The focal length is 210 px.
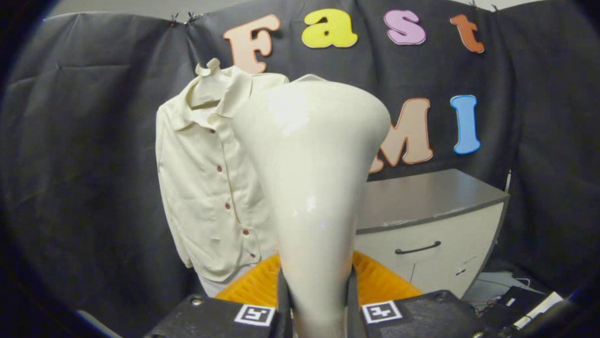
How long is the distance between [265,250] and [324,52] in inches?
32.31

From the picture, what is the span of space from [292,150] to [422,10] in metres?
1.127

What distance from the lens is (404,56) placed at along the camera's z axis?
685 mm

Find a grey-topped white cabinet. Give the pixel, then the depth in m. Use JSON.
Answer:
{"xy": [436, 223], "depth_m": 0.401}

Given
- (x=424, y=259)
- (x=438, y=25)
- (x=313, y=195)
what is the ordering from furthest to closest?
(x=438, y=25) → (x=424, y=259) → (x=313, y=195)

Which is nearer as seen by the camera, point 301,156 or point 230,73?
point 301,156

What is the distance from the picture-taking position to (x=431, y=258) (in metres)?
0.423

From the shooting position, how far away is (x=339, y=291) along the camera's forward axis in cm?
9.3

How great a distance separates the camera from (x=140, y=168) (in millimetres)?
674

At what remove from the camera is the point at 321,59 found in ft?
2.445

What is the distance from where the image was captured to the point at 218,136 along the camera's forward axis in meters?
0.471

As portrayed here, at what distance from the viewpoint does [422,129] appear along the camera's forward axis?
2.462 ft

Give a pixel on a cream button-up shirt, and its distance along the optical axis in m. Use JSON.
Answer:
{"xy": [206, 190], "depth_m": 0.493}

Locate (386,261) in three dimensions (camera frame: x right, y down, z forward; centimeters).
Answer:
(19.8, 25.7, 43.8)

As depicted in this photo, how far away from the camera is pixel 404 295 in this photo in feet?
0.237

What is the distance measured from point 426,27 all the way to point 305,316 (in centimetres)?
112.3

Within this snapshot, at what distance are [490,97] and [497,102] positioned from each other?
1.86 inches

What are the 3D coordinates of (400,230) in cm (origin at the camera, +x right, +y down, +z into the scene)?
(21.6, 15.9, 41.5)

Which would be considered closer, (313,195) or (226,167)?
(313,195)

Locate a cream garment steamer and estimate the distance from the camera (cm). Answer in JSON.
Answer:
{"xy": [313, 176], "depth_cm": 9.6}
